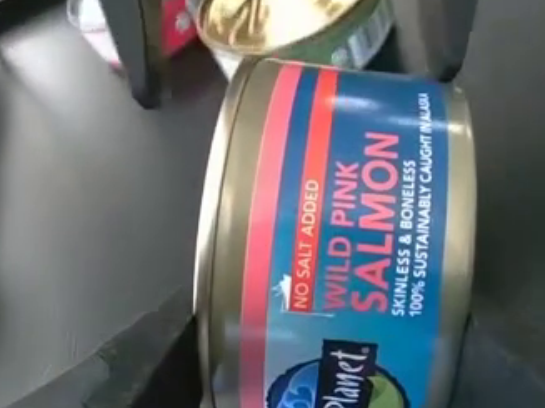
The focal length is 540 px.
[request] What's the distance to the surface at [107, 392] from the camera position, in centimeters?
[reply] About 6.2 centimeters.
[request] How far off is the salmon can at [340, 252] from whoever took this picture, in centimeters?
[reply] About 8.2 centimeters.
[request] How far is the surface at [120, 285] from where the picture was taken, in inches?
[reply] About 8.5 inches.
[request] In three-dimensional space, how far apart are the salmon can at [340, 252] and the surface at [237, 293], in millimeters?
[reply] About 17 millimeters.
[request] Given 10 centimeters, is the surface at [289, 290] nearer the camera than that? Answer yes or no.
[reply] Yes.
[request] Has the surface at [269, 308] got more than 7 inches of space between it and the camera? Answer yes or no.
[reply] No.
